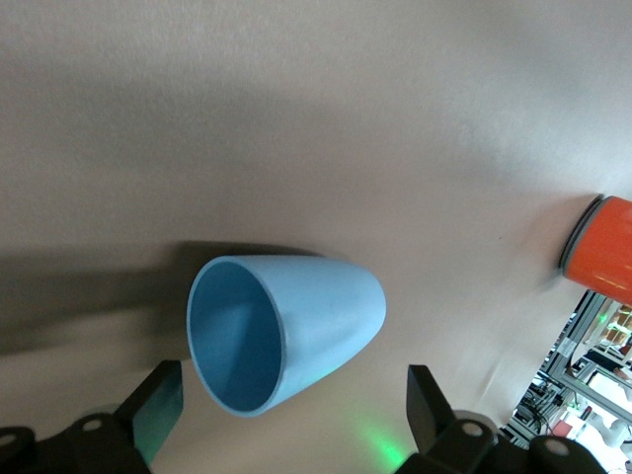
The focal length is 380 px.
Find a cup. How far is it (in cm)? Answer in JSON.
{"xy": [316, 316], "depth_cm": 18.8}
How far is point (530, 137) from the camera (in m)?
0.41
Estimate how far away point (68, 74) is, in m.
0.13
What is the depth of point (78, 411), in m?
0.19
